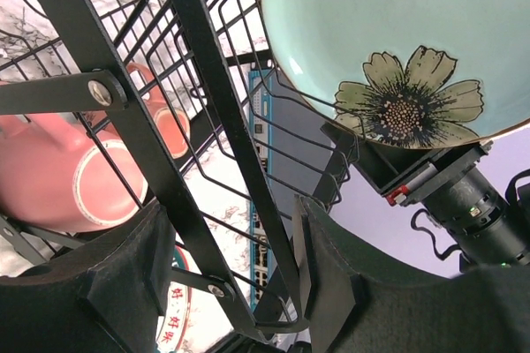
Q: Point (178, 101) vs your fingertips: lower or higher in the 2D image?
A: higher
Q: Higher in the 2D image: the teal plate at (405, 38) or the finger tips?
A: the teal plate at (405, 38)
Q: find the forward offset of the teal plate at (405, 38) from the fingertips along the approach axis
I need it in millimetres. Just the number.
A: 125
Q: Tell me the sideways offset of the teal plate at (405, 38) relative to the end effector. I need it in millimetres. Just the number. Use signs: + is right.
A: 108
